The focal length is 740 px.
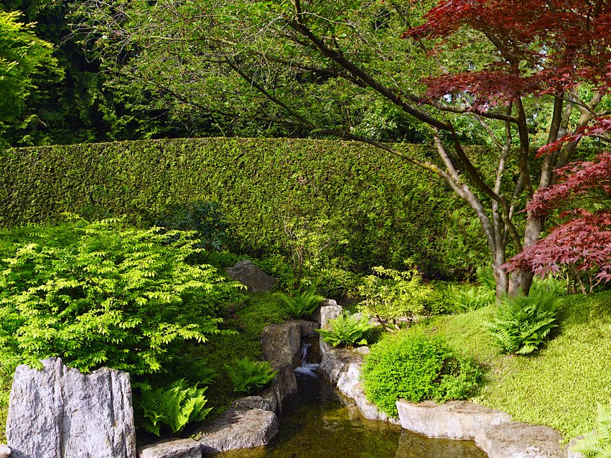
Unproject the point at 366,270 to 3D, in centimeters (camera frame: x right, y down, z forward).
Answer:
(118, 83, 1453)

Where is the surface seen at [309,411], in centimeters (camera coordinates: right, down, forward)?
(5, 231, 930)

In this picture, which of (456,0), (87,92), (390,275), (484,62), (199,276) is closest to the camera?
(456,0)

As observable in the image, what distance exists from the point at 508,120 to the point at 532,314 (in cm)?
244

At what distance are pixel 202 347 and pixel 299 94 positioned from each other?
4980 millimetres

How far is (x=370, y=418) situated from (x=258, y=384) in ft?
4.75

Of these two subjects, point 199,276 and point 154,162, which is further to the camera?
point 154,162

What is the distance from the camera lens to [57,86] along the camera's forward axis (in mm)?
19185

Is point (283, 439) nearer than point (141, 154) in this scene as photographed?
Yes

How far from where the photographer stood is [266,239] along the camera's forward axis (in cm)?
1435

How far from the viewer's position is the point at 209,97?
1189 cm

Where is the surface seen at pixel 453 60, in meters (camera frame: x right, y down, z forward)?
(2.10, -2.39, 10.84)

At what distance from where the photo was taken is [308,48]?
996 cm

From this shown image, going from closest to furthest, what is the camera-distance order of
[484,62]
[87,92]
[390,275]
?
[484,62] < [390,275] < [87,92]

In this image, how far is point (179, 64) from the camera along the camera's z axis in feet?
38.8

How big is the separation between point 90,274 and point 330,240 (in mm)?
6108

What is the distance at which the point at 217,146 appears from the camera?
14687 millimetres

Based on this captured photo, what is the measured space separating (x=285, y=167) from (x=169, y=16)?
4.92m

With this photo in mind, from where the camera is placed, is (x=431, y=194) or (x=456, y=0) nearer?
(x=456, y=0)

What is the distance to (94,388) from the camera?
7.51 metres

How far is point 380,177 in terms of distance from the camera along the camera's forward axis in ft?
47.0

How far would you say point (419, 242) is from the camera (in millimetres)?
14381

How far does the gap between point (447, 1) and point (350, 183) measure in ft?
22.0
